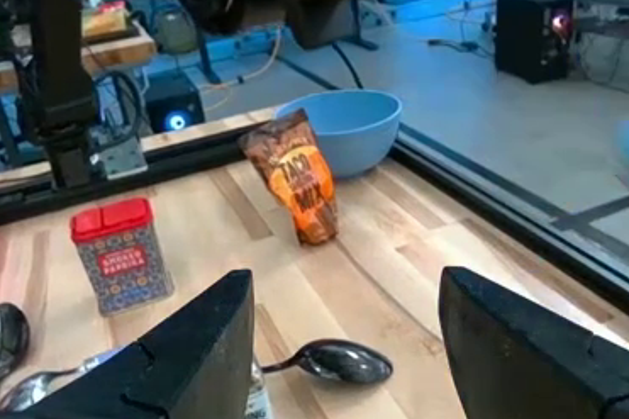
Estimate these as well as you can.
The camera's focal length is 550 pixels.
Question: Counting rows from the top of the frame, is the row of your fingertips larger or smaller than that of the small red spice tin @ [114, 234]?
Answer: larger

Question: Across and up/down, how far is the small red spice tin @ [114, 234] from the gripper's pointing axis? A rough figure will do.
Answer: left 0.17 metres; down 0.12 metres

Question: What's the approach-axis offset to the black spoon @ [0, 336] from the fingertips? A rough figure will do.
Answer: 0.27 metres

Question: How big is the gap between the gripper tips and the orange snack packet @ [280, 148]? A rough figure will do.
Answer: 0.41 metres

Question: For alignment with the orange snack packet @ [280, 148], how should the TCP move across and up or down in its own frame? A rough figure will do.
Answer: left 0.03 metres; down 0.08 metres

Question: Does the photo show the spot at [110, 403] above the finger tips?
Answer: no

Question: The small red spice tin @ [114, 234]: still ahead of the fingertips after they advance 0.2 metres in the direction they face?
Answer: yes

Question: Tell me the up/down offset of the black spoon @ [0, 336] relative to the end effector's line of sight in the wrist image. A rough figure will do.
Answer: down 0.19 metres

